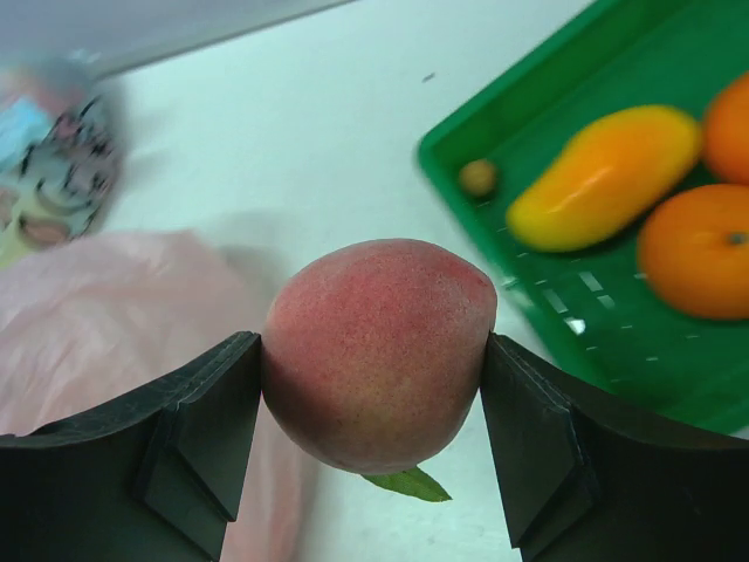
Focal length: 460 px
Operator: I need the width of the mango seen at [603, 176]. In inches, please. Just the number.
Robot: 2.5
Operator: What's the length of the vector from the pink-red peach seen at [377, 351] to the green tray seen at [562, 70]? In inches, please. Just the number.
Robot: 11.4
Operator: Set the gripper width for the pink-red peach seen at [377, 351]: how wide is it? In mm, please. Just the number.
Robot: 63
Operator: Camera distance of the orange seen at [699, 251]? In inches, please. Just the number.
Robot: 9.3
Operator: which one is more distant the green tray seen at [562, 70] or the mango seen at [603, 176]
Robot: green tray
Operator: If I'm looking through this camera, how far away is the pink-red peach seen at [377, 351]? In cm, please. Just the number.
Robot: 11.6
